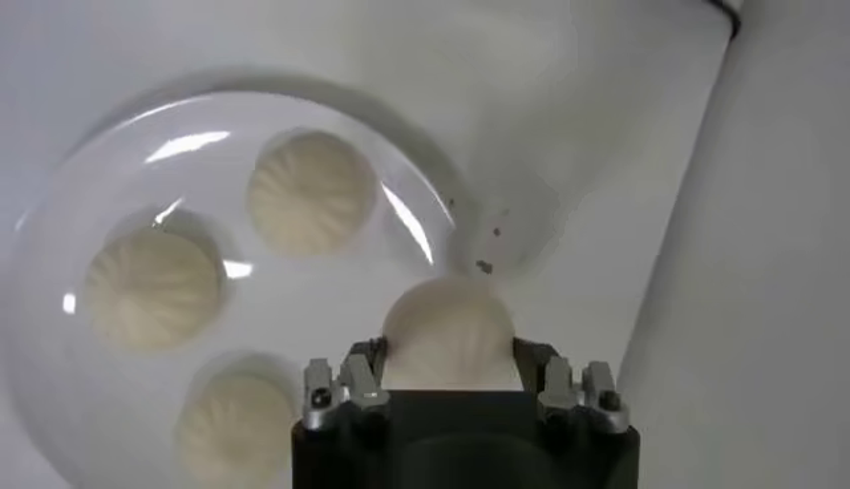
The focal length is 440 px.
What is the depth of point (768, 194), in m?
0.324
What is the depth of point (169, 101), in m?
0.309
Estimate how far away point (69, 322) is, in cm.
30.6
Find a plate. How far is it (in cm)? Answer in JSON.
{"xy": [161, 172], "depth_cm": 30.1}
